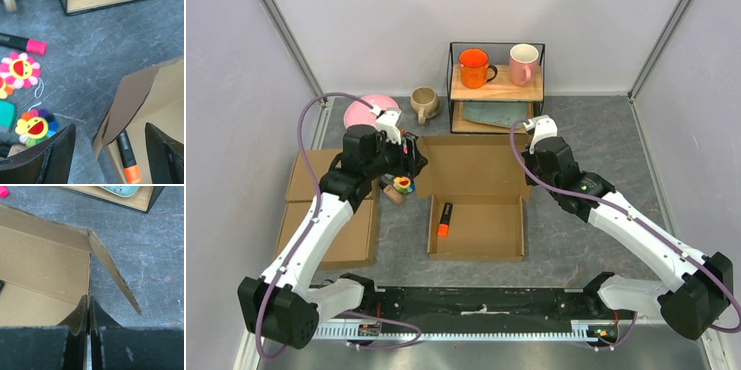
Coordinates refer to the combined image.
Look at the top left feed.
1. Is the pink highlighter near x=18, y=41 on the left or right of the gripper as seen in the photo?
left
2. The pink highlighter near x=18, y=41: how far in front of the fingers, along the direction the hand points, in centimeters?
23.1 centimeters
